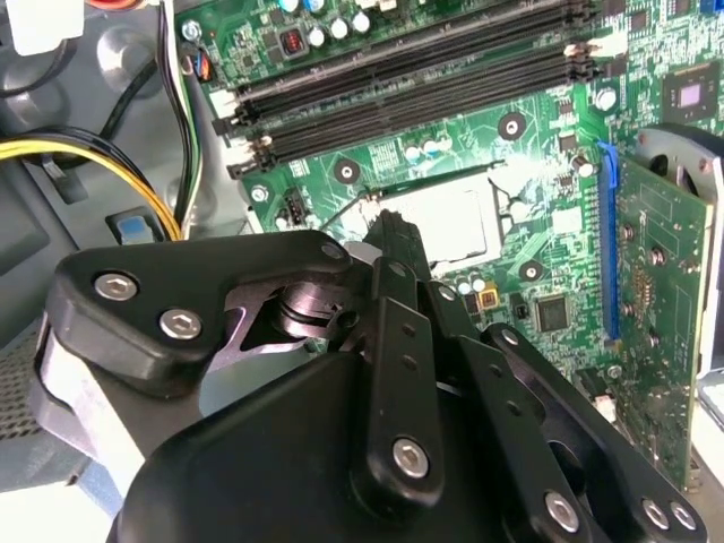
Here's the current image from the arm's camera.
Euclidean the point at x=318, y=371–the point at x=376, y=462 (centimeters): 2.4
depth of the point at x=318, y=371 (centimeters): 8.2
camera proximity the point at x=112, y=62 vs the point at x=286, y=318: point at x=286, y=318
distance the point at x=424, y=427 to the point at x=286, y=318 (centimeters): 5.7
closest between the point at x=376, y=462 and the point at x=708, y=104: point at x=376, y=462
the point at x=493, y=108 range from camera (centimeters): 19.2
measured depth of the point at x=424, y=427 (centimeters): 7.0
